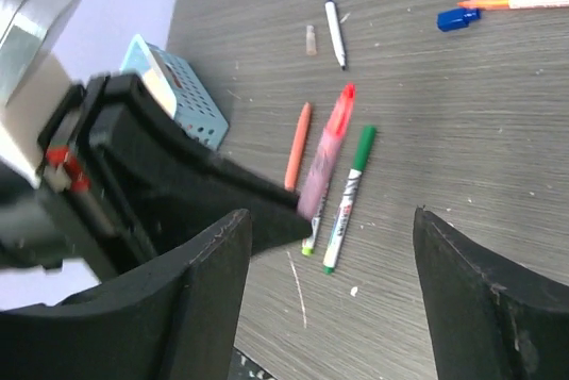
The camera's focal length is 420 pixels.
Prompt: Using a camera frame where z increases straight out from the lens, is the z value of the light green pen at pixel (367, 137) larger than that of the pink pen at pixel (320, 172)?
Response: yes

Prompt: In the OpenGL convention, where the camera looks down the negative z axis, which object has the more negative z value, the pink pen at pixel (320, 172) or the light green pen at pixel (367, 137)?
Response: the light green pen

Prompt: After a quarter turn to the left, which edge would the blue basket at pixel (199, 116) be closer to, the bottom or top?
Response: bottom

